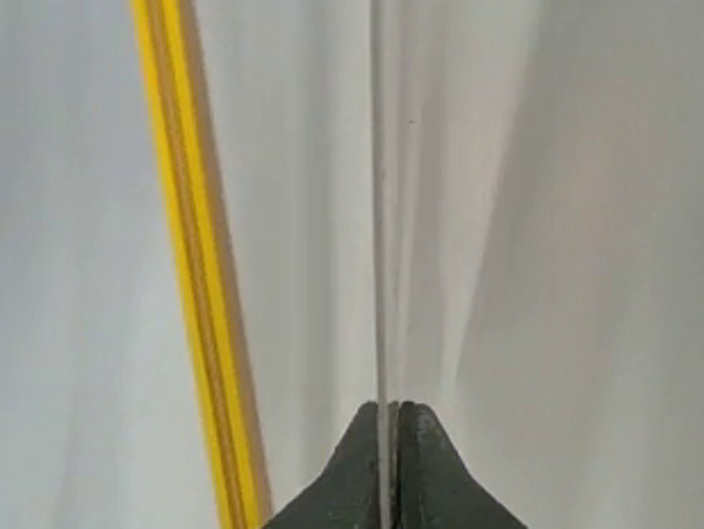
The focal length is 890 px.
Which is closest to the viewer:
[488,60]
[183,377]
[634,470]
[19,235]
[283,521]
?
[283,521]

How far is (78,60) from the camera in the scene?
0.727 meters

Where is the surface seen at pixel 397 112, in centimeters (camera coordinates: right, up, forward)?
(2.6, 8.4, 50.3)

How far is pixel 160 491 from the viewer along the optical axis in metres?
0.612

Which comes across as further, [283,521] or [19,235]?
[19,235]

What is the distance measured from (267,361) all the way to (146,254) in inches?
6.25

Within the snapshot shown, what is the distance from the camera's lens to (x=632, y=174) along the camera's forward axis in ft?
1.399

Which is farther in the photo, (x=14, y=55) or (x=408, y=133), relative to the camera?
(x=14, y=55)

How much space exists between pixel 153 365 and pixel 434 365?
234 mm

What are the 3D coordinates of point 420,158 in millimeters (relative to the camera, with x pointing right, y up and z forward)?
(38, 58, 497)

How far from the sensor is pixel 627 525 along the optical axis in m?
0.407

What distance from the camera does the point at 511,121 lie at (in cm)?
47.2

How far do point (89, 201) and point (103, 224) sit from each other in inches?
1.10

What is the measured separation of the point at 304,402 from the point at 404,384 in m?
0.068

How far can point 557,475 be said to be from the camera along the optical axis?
0.432m

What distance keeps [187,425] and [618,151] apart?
0.337m

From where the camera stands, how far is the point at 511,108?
473 mm

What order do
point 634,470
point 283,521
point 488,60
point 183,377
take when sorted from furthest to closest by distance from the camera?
point 183,377 → point 488,60 → point 634,470 → point 283,521

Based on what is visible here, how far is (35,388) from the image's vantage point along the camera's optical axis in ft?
2.351

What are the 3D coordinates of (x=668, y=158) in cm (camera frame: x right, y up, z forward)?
(15.0, 5.0, 41.6)

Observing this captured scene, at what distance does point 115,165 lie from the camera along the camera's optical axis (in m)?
0.682

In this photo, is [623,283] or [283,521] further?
[623,283]

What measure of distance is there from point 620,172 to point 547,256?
0.181ft
